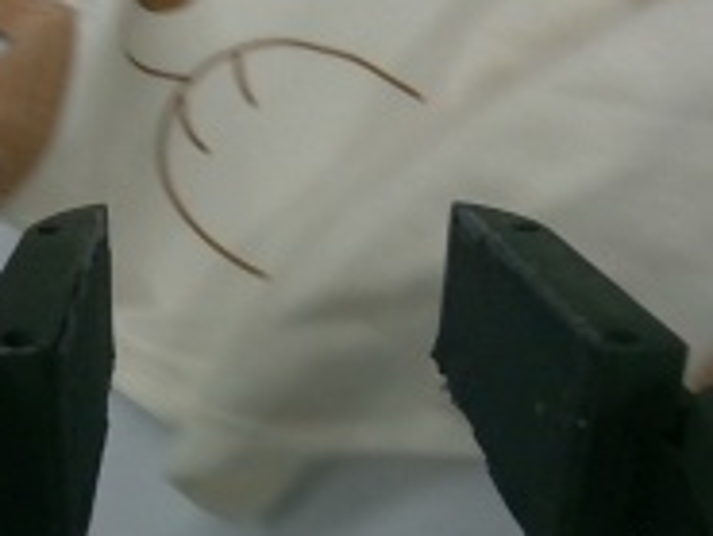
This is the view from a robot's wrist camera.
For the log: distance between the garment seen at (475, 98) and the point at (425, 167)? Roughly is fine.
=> 2 cm.
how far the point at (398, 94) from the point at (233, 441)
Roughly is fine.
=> 8 cm.
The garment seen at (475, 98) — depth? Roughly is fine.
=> 18 cm.
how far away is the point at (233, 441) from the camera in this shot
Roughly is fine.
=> 16 cm.
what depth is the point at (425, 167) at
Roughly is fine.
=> 17 cm.
